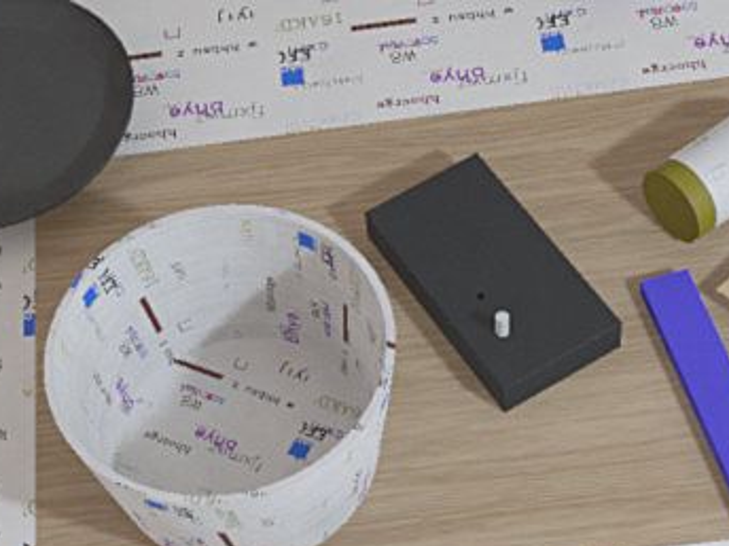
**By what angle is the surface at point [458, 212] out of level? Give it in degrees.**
0

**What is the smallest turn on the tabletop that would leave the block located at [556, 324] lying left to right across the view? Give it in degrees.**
59

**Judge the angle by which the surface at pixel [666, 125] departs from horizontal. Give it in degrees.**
0

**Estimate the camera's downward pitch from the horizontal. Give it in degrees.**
55

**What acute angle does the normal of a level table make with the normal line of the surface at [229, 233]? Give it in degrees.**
82

